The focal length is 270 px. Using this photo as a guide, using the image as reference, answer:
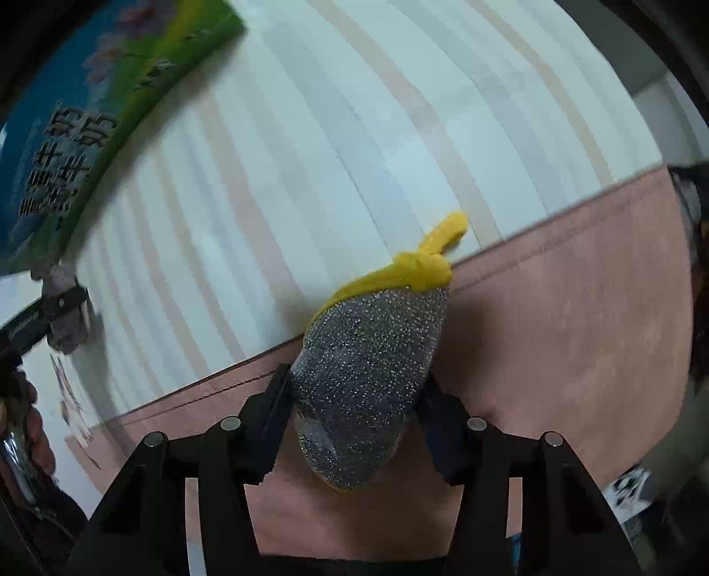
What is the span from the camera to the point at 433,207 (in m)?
0.106

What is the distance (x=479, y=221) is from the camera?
10.4 cm

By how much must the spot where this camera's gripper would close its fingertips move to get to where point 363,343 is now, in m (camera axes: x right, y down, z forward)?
(0.002, -0.021, -0.035)

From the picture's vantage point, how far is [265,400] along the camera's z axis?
9.1 centimetres

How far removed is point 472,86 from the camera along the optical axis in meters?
0.090

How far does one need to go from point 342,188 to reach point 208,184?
0.246 feet

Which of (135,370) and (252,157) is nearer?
(252,157)

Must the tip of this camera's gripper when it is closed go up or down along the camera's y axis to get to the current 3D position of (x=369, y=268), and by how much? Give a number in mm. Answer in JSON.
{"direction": "up", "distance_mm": 50}

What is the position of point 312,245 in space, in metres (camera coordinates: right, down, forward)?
(-0.019, -0.024, 0.118)

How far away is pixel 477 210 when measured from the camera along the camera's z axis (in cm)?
10.3

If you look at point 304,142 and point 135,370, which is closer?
point 304,142

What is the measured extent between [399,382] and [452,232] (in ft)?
0.206

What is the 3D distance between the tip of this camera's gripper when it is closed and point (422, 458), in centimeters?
6.4

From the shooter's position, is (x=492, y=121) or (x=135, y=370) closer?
(x=492, y=121)

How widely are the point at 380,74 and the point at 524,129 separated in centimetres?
7.3

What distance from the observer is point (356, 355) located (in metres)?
0.095

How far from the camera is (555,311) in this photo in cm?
10.4

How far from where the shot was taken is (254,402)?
0.292ft

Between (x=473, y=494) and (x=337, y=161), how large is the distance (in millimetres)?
128

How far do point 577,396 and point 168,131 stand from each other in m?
0.296

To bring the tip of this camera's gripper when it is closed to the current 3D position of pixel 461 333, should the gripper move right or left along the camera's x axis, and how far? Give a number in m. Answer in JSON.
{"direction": "right", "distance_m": 0.046}

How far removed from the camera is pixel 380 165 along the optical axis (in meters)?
0.107

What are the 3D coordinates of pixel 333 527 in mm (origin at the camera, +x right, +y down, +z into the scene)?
(-17, 177, 158)

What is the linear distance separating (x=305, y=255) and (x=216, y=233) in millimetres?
53

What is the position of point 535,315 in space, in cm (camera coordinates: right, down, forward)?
(8.3, 0.7, 10.6)
